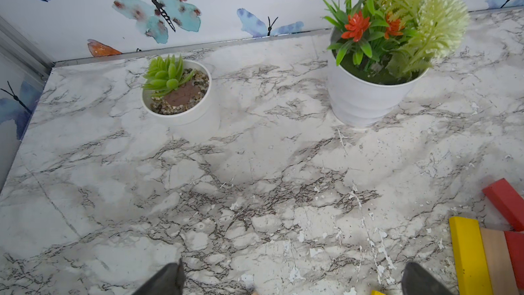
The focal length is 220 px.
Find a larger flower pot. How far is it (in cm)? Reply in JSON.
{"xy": [361, 101], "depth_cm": 29.3}
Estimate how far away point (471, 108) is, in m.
0.39
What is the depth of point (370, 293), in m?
0.27
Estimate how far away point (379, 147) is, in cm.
35.6
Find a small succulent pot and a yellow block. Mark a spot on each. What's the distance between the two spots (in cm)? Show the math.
Small succulent pot: at (195, 125), depth ≈ 30.9 cm
Yellow block: at (472, 270), depth ≈ 27.1 cm
Difference across the image ≈ 39.0 cm
Depth difference = 30.9 − 27.1 = 3.8 cm
Straight-line distance = √(difference across the image² + depth difference²) = √(39.0² + 3.8²) = 39.2 cm
